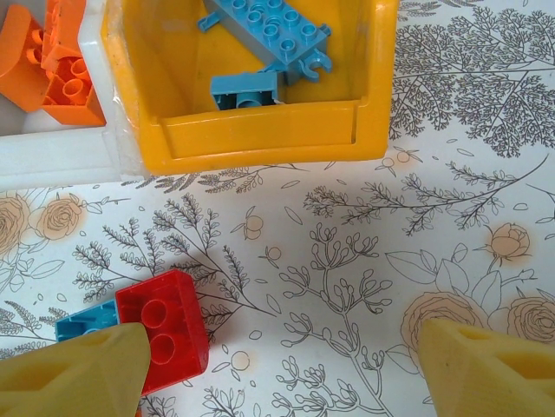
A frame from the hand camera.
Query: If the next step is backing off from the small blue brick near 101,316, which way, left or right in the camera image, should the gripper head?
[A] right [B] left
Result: [A]
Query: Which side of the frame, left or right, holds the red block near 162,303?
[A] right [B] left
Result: [B]
